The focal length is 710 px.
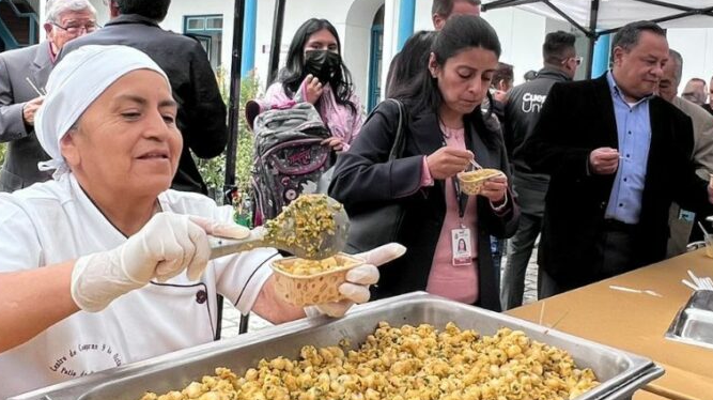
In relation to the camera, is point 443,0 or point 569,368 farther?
point 443,0

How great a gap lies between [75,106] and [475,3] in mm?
2606

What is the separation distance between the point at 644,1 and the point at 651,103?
2121mm

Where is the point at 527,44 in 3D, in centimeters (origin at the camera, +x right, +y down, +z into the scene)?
(255, -232, 1070)

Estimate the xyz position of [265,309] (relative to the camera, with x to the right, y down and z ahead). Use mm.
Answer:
(-224, 270, 1743)

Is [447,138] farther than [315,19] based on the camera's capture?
No

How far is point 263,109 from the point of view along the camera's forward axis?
3.53m

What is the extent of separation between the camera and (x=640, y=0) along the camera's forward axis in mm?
5254

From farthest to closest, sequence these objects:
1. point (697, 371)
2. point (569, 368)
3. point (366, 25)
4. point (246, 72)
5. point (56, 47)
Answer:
point (366, 25), point (246, 72), point (56, 47), point (697, 371), point (569, 368)

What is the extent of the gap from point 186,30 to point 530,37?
29.7 feet

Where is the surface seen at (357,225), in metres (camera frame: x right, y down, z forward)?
(0.00, 0.09, 2.58)

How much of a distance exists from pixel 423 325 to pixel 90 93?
0.91 metres

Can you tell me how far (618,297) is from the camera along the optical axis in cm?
280

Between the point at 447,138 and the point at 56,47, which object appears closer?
the point at 447,138

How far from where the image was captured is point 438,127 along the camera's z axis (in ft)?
8.76

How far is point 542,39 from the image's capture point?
10517 mm

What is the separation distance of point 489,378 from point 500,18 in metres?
10.1

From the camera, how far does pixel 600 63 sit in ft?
26.9

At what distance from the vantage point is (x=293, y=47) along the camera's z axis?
12.2 ft

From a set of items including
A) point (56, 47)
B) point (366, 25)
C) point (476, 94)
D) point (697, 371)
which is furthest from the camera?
point (366, 25)

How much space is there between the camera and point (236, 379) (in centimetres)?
132

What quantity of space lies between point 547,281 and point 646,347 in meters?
1.34

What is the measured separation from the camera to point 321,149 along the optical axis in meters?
3.30
